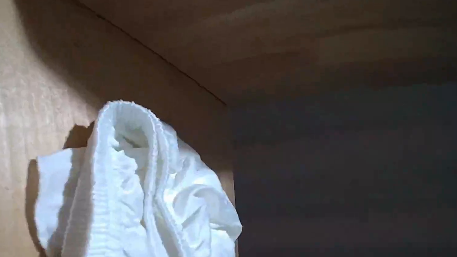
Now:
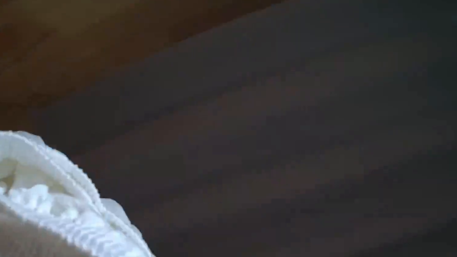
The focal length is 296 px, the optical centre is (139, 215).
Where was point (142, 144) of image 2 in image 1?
[274, 158]
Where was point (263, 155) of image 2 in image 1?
[389, 198]
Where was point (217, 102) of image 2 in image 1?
[359, 138]
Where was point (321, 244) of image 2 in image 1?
out of view
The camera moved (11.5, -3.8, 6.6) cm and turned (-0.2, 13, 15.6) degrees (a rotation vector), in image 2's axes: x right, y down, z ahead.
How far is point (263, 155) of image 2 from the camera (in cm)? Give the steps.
Same point in image 1: (389, 198)
Lens distortion: too large to triangulate
Estimated depth ~ 67.1 cm
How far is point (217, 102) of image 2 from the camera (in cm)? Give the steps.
Same point in image 1: (359, 138)
Lens distortion: too large to triangulate
Estimated depth ~ 65.8 cm
